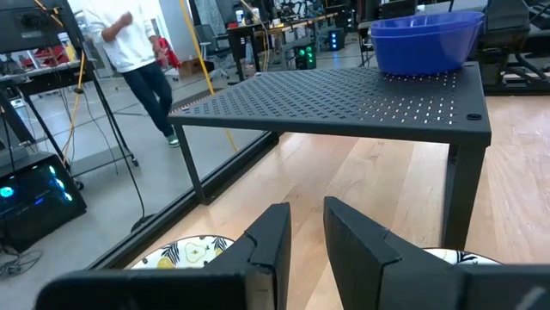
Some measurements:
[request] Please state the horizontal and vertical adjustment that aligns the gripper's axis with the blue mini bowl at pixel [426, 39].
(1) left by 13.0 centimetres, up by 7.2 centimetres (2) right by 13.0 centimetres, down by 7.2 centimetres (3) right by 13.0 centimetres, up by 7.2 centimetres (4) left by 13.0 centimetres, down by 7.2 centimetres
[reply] 3
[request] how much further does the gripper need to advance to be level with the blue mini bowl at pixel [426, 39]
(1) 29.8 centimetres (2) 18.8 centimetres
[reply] 2
